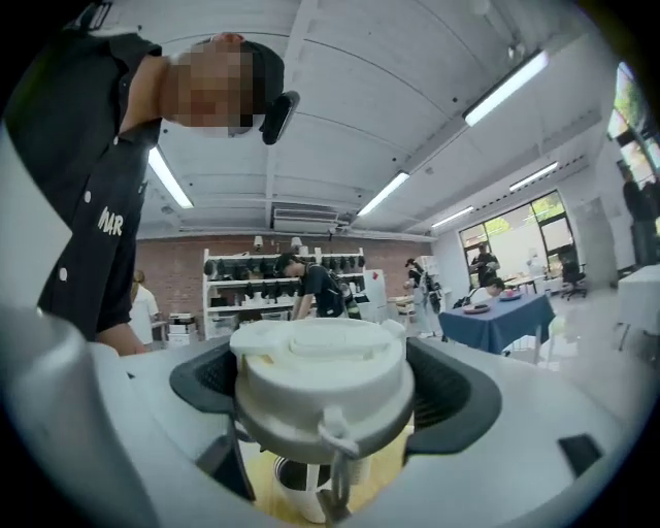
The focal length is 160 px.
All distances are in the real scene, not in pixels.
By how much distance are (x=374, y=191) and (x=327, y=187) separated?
38.57 inches

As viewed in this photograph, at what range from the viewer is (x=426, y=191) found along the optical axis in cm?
288.9

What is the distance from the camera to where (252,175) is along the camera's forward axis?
211.4cm

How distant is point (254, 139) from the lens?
152.1cm

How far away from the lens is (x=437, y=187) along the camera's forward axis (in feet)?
8.94

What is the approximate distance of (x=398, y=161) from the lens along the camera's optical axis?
2112 millimetres

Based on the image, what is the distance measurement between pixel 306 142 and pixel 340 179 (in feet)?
3.13

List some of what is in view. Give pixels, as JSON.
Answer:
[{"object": "bottle", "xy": [297, 492]}, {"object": "white lid", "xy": [319, 388]}]

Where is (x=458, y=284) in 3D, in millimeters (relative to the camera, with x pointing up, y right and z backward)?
(-790, 4378, -4338)

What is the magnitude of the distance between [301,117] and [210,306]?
10.302 ft

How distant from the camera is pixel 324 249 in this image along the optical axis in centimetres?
381.0

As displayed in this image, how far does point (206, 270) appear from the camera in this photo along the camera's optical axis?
7.378 feet

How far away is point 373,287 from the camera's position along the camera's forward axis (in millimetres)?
3369

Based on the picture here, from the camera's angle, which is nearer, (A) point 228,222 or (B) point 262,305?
(B) point 262,305

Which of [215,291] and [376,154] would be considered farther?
[215,291]

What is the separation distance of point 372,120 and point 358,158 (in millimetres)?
639

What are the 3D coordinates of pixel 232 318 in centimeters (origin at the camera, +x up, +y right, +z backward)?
(-94.0, -155.0, -224.6)

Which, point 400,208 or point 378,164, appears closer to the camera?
point 378,164
